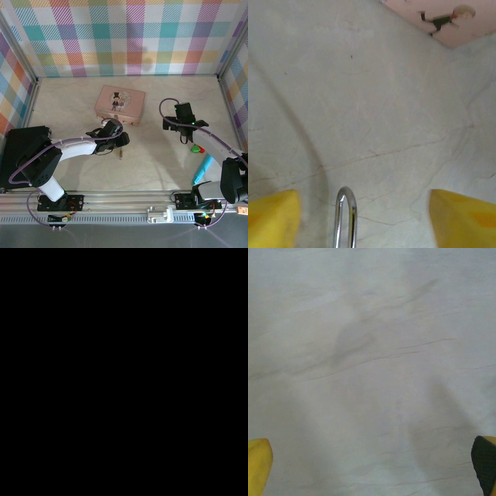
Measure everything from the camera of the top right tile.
how to center the jaws on the padlock near <345, 217>? left or right, up or down, how much
0.4 in left and 1.3 in down
